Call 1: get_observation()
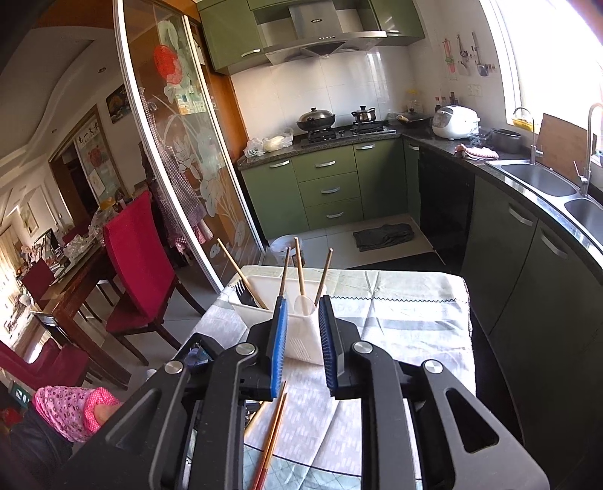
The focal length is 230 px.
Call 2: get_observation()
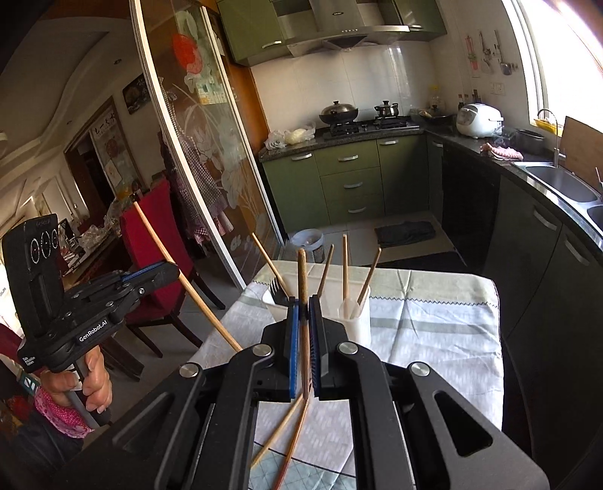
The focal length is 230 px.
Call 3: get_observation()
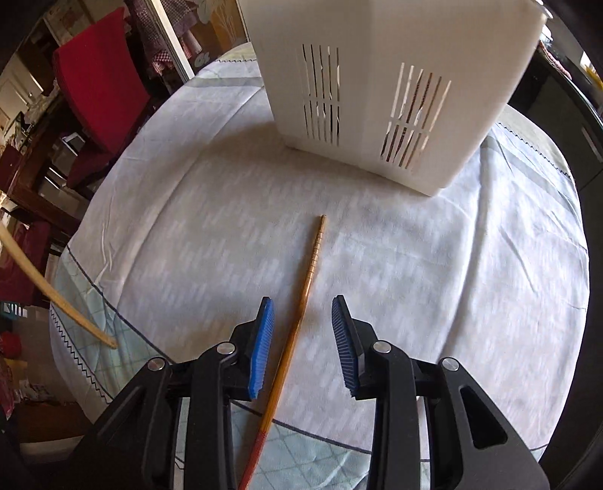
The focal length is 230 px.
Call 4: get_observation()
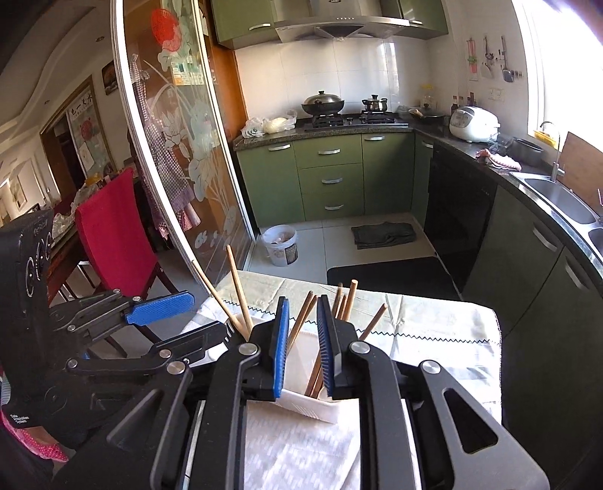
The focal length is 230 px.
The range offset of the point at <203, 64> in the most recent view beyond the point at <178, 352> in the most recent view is 87.5cm.
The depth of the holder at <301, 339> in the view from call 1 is 31.9cm.
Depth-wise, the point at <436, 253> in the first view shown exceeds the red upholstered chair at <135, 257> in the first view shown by 50.1cm.
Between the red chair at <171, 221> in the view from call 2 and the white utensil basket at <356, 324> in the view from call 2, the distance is 118.3cm.
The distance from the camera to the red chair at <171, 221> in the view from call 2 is 112.5cm.
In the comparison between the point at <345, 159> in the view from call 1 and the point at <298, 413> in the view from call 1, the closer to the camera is the point at <298, 413> in the view from call 1.
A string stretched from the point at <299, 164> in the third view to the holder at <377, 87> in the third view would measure 9.0cm.
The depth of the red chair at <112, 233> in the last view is 75.5cm.
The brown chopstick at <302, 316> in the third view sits 13.4cm from the camera.
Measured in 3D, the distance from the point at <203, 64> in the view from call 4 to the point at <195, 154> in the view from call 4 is 65.9cm.
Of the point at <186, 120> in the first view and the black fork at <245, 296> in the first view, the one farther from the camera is the point at <186, 120> in the first view.
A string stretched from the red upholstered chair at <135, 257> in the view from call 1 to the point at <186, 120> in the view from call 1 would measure 76.9cm.
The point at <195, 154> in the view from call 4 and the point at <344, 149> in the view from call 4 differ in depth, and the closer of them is the point at <195, 154> in the view from call 4.
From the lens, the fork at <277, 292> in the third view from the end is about 34.4cm away.
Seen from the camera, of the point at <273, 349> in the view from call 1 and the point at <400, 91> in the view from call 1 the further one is the point at <400, 91> in the view from call 1.
